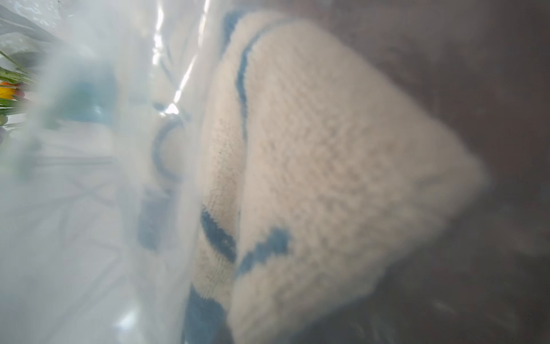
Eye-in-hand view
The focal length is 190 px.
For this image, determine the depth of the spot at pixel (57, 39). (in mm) 355 mm.
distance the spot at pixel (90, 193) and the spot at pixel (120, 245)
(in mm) 190 mm.
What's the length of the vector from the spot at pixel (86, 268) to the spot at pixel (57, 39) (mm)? 560 mm.
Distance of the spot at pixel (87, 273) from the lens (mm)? 567 mm.
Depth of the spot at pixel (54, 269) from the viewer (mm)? 540 mm.
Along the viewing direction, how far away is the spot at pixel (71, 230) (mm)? 586 mm.
